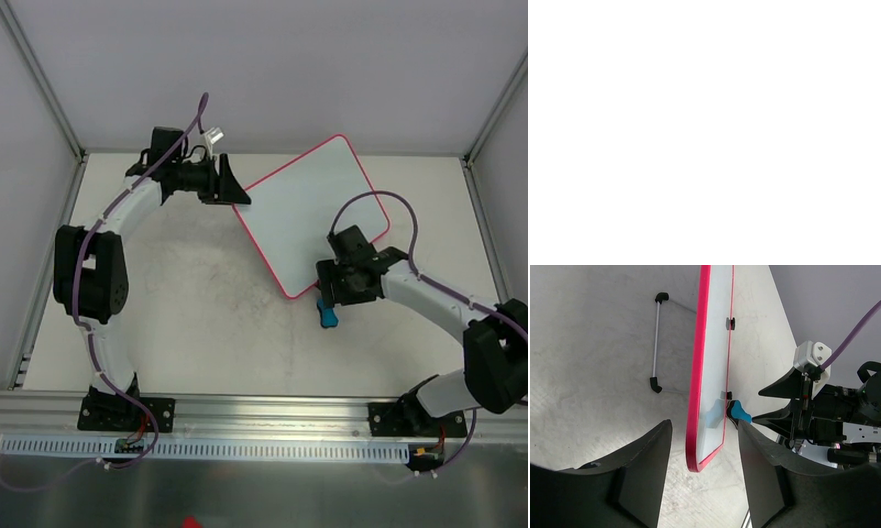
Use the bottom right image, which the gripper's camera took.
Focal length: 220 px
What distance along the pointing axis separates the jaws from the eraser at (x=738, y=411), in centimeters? I'd say 17.9 cm.
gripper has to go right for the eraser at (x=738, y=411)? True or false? True
